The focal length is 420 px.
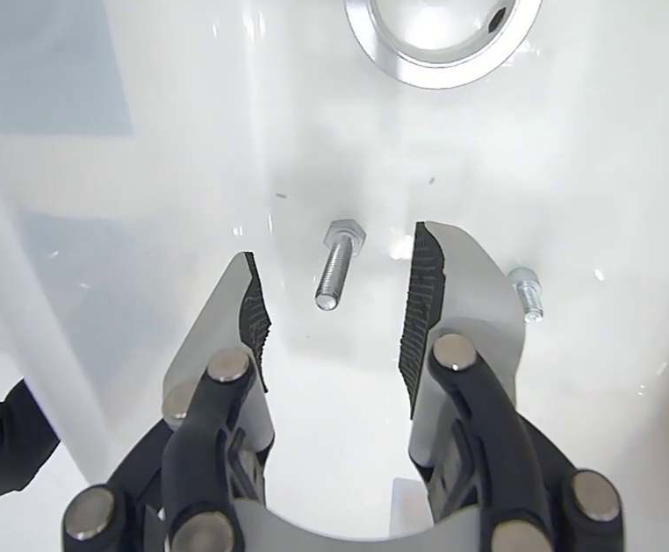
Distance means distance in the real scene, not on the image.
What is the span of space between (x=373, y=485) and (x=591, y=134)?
23.2cm

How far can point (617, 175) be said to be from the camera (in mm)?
127

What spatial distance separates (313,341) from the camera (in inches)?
7.75

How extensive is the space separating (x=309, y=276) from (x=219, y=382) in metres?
0.090

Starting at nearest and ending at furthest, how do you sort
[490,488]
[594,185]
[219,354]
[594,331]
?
[490,488] < [219,354] < [594,185] < [594,331]

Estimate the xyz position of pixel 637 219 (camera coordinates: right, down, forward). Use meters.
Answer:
(0.103, -0.019, 0.134)

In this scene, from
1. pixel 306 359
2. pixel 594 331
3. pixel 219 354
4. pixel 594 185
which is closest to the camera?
pixel 219 354

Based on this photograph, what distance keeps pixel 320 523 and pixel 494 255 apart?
0.249 metres

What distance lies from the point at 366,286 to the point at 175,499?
11.6 cm

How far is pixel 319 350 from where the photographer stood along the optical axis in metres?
0.199

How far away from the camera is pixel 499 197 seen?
14.0 cm

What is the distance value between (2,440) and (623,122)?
3.527 ft

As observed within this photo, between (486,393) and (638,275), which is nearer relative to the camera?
(486,393)

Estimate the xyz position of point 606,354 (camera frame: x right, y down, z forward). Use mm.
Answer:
(114, 34, 170)

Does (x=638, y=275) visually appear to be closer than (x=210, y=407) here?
No

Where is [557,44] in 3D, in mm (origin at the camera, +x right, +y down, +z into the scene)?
(61, -65, 110)

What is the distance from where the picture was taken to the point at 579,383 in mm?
182

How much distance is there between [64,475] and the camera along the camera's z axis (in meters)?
1.848

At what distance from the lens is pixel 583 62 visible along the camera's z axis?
111mm

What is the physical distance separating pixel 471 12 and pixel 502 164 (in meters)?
0.047

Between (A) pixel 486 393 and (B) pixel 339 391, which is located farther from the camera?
(B) pixel 339 391

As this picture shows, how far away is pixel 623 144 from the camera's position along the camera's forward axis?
0.121 meters

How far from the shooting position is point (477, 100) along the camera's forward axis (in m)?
0.123
